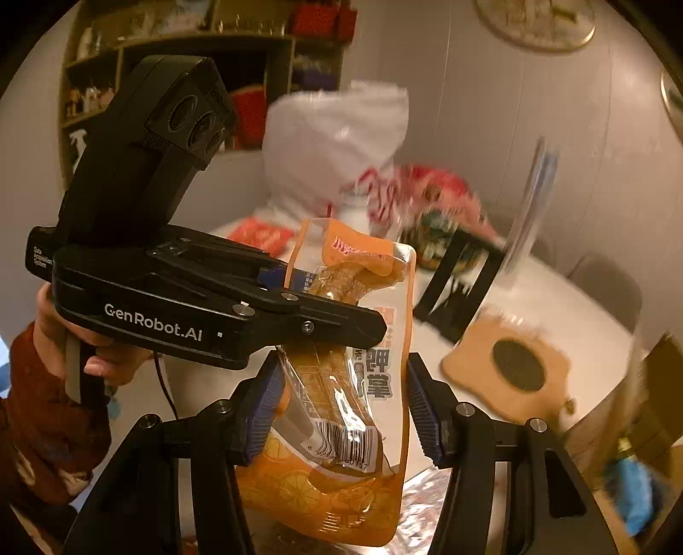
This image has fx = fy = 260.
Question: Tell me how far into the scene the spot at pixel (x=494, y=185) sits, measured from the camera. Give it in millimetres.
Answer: 936 millimetres.

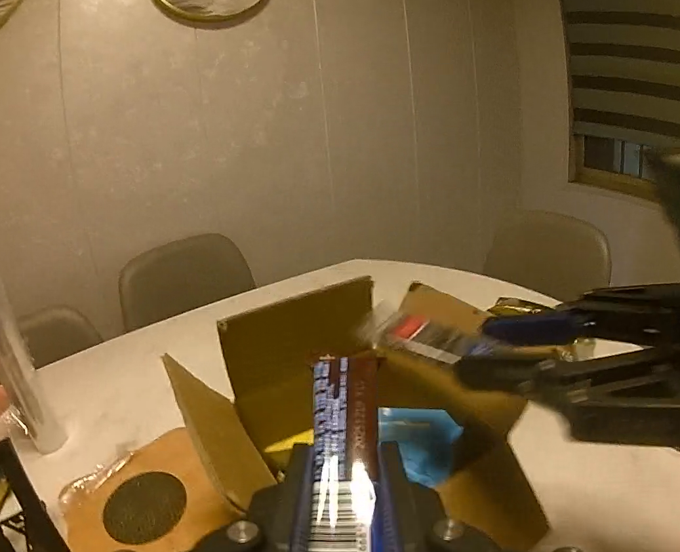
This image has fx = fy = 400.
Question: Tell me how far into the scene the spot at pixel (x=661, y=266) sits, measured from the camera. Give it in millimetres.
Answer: 1435 millimetres.

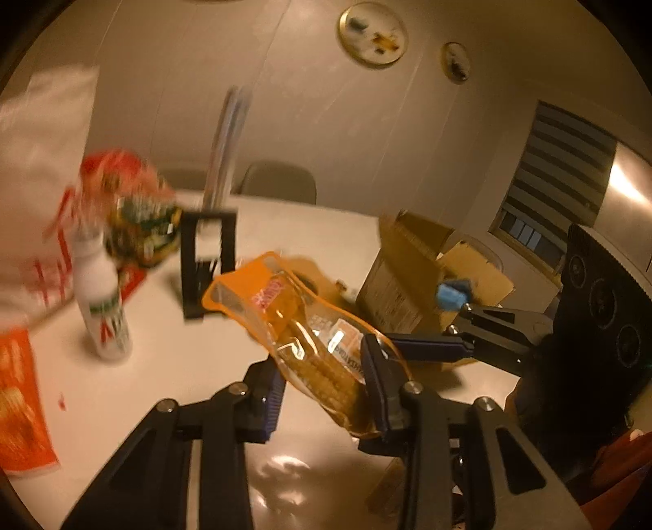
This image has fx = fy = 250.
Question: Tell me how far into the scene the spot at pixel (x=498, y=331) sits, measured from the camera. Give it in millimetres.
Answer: 145 millimetres.

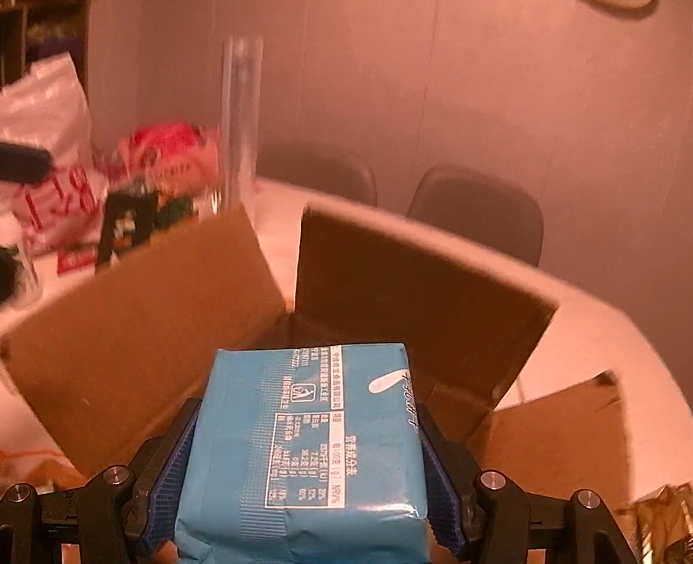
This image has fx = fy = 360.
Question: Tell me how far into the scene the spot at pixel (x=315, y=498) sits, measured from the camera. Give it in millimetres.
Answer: 73 millimetres.

